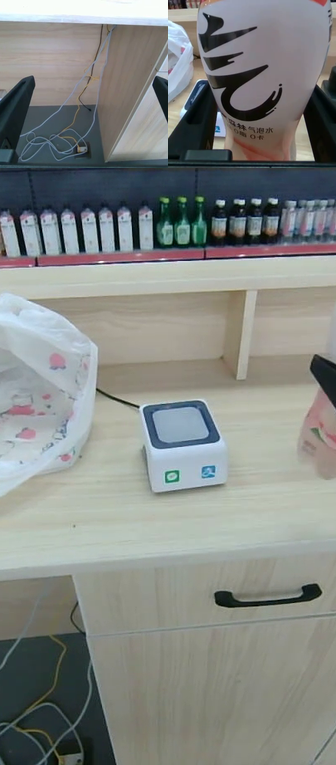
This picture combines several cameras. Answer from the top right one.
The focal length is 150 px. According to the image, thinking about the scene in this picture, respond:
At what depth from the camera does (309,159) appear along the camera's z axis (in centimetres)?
27.5

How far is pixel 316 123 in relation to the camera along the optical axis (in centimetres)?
9.1

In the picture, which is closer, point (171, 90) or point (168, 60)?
point (171, 90)

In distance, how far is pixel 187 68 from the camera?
16.80 inches

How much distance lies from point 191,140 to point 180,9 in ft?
2.239

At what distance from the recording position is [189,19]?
0.500m

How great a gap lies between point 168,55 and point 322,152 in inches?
25.91

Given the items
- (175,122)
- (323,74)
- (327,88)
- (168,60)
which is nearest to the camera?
(327,88)

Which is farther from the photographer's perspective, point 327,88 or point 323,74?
point 323,74

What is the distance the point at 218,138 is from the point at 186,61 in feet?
0.764

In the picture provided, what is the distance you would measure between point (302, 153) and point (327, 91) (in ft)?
0.406

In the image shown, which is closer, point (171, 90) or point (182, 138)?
point (182, 138)

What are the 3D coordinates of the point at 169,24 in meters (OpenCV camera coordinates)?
(-0.257, -0.183, 0.462)

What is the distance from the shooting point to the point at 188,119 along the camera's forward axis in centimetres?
8.2

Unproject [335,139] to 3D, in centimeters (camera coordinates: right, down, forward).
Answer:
(3.9, 2.6, 7.2)

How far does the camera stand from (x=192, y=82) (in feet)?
1.609

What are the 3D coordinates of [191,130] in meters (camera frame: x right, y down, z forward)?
(-0.031, 0.024, 0.076)

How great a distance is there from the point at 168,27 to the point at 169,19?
73mm

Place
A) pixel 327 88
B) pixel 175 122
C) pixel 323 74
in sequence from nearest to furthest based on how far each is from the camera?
1. pixel 327 88
2. pixel 175 122
3. pixel 323 74

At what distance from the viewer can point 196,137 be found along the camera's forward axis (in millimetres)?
73

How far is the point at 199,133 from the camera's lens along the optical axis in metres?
0.075

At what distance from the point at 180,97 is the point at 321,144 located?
42.6 centimetres

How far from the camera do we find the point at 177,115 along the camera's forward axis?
14.89 inches
